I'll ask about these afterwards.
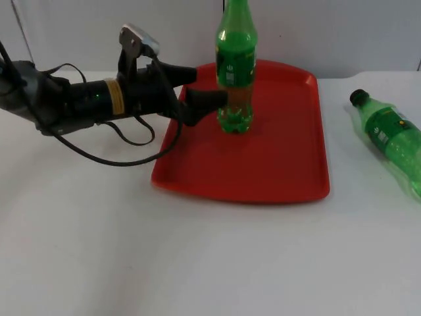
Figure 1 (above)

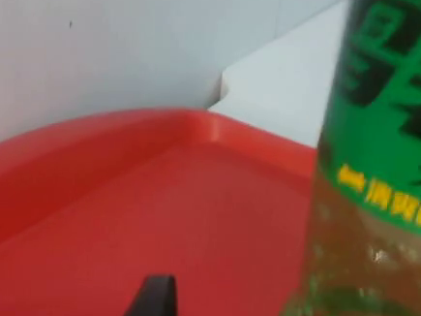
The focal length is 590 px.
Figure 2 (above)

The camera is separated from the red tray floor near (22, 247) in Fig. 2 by 9.7 inches.
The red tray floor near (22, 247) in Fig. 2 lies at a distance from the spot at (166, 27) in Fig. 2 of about 6.7 inches.
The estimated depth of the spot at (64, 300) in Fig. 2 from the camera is 8.7 inches.
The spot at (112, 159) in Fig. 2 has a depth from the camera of 11.8 inches.
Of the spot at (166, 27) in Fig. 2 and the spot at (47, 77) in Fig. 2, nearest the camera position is the spot at (47, 77) in Fig. 2.
